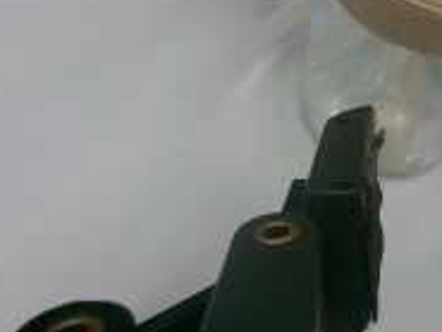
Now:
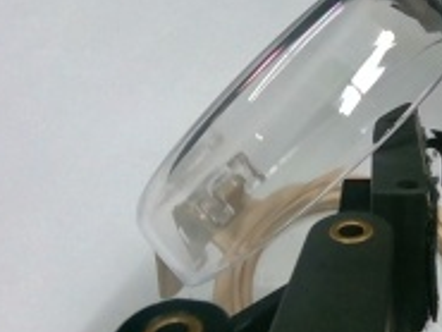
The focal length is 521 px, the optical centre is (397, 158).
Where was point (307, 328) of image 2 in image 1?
on the gripper
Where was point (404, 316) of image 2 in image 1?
on the gripper
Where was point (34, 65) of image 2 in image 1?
out of view
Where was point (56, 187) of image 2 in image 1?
out of view
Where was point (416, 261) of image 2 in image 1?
on the gripper
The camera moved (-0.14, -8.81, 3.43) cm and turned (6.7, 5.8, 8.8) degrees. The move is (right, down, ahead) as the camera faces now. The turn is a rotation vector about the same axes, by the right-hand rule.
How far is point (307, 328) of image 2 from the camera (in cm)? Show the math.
In image 1: it moves with the camera, so can't triangulate
Estimated depth: about 5.8 cm
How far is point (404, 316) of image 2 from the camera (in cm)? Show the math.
In image 1: it moves with the camera, so can't triangulate
Estimated depth: about 8.4 cm
